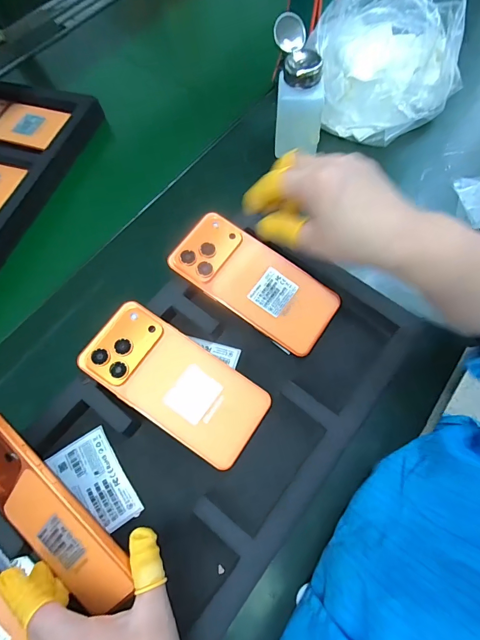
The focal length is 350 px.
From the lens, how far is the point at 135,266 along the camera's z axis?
40.6 centimetres

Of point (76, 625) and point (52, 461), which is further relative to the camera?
point (52, 461)

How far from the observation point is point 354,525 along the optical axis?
23.3 centimetres

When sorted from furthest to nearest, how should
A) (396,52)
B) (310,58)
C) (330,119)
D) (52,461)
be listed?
1. (330,119)
2. (396,52)
3. (310,58)
4. (52,461)

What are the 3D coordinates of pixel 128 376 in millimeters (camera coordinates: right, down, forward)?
(-98, 50, 310)

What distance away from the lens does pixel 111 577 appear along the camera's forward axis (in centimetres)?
23.5

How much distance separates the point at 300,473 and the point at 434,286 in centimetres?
17.5

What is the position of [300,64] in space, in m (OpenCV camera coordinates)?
(0.063, -0.262, 0.363)

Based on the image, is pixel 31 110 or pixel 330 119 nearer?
pixel 330 119

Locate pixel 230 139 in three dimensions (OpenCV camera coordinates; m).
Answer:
(-0.012, -0.229, 0.450)

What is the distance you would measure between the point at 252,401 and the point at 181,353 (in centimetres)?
7.7

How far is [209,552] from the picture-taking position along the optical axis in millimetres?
277

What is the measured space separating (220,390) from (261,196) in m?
0.164

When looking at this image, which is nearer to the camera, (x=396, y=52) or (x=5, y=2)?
(x=396, y=52)

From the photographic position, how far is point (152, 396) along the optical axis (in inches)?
11.98

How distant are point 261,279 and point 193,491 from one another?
201mm

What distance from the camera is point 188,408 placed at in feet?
0.994

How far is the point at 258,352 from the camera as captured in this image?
338 mm

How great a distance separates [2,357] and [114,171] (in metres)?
0.332

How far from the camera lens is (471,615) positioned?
14.9 cm

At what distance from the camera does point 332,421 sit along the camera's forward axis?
0.289 meters

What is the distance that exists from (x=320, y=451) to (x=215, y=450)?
88mm

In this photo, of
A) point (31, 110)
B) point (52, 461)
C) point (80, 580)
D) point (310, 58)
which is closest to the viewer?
point (80, 580)
